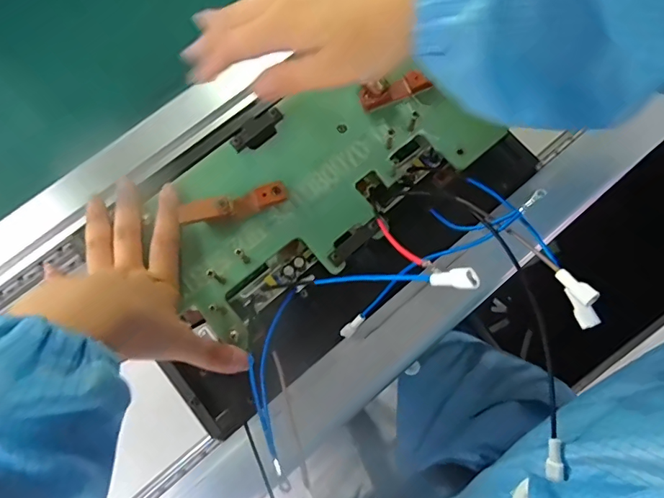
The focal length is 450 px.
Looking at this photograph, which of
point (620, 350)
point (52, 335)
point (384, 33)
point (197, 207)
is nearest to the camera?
point (52, 335)

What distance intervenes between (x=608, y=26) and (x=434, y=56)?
0.082 m

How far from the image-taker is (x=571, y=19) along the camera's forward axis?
8.59 inches

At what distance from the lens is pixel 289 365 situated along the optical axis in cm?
34.5

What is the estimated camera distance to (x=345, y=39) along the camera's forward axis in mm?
254

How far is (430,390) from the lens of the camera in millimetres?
507

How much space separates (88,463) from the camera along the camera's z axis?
18.1 centimetres

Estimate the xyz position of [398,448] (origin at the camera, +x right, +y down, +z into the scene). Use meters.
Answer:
(0.069, 0.208, 0.466)

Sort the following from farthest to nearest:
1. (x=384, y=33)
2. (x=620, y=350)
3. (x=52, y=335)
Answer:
(x=620, y=350) → (x=384, y=33) → (x=52, y=335)

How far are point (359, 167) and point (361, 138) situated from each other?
0.024 meters

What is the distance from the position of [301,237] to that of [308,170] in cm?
7.1

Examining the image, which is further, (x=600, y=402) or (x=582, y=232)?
(x=582, y=232)

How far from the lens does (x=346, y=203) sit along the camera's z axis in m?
0.331

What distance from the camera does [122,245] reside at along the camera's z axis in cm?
31.4

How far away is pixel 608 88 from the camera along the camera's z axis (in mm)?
250

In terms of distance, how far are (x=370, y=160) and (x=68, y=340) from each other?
23.0 centimetres

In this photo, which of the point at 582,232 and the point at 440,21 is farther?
the point at 582,232

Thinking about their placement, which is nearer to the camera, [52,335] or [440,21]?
[52,335]

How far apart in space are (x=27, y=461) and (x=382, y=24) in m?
0.255

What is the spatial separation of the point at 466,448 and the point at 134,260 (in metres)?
0.346

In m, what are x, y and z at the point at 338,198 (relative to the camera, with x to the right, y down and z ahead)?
(0.005, -0.037, 0.331)

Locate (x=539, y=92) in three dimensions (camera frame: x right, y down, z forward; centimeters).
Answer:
(12.2, -9.2, 26.2)

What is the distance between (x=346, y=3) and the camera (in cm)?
24.5
